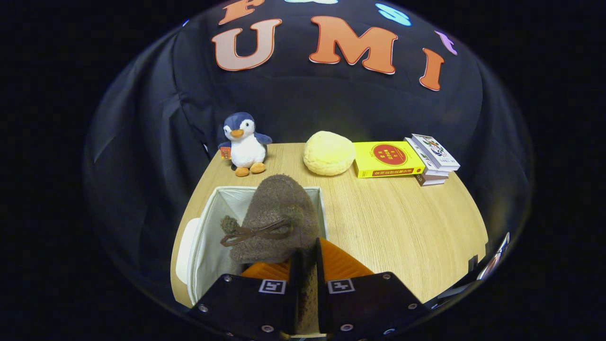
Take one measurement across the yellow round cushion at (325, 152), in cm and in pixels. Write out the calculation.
Real span: about 15.8 cm
Endpoints: (304, 149), (355, 158)
Span in pixels = sqrt((355 - 304)^2 + (158 - 149)^2) = 52 px
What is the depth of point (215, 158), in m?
0.568
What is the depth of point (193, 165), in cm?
70.8
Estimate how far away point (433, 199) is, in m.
0.412
